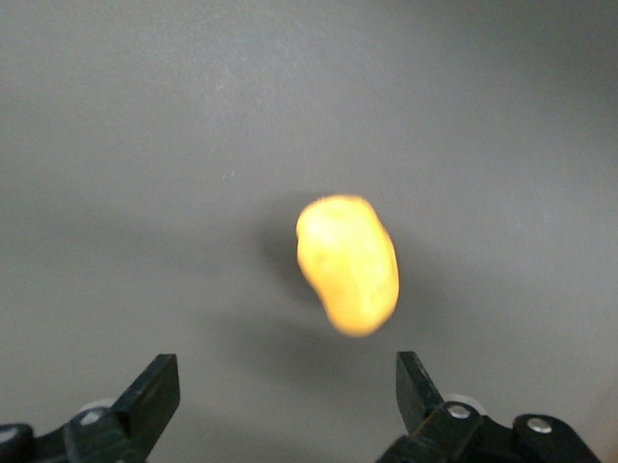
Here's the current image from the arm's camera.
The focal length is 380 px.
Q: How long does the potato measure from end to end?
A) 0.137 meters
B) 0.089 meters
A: B) 0.089 meters
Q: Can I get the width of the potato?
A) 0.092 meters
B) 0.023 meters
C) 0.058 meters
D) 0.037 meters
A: C) 0.058 meters
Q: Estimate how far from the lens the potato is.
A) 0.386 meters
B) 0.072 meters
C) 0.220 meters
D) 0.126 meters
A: C) 0.220 meters
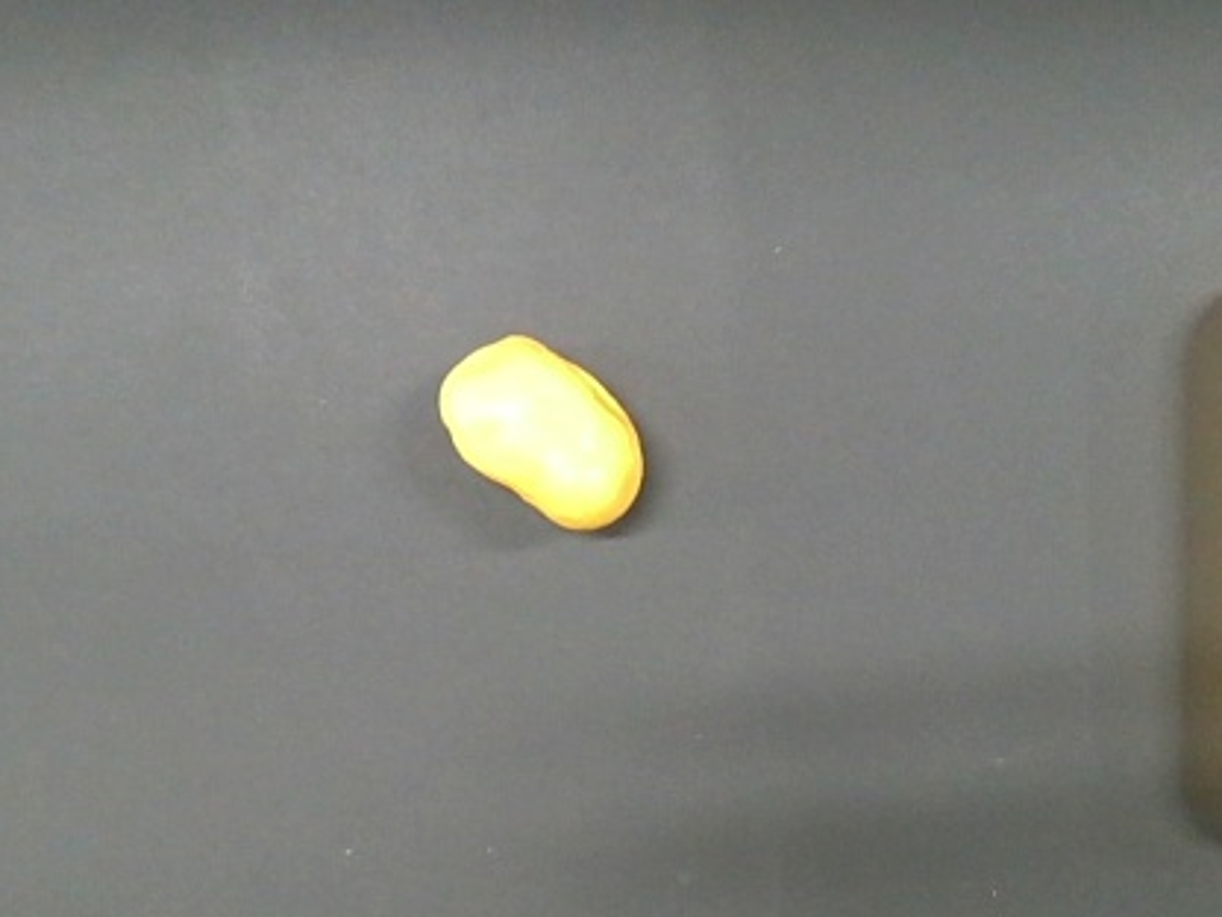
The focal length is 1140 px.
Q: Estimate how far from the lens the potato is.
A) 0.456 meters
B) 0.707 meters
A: A) 0.456 meters
